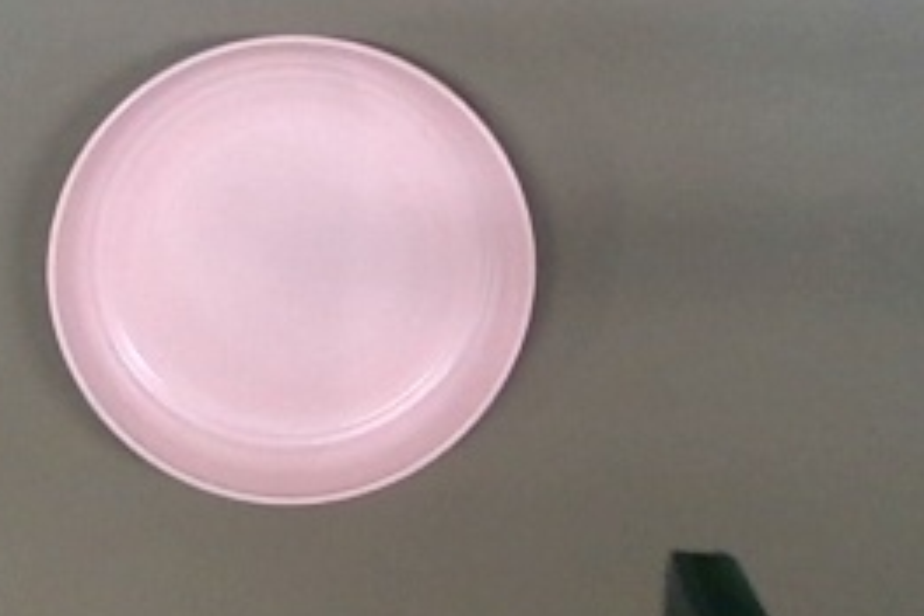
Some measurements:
* **the pink plate width (real):** 0.200 m
* **the pink plate distance to camera:** 0.571 m
